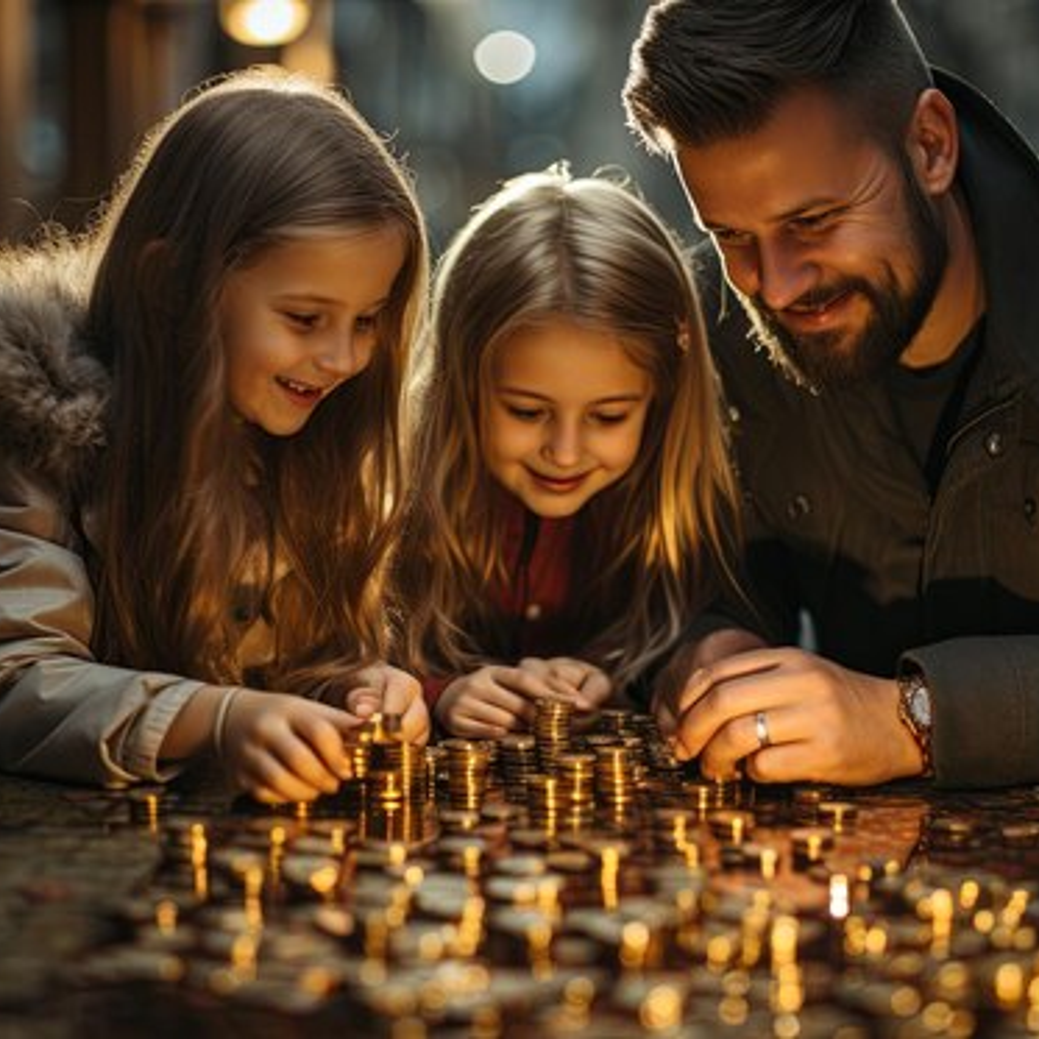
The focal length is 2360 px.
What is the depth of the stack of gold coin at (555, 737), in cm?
295.5
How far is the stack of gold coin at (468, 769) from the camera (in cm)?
259.0
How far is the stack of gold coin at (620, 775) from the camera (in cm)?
258.2
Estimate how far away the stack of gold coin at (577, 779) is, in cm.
253.9
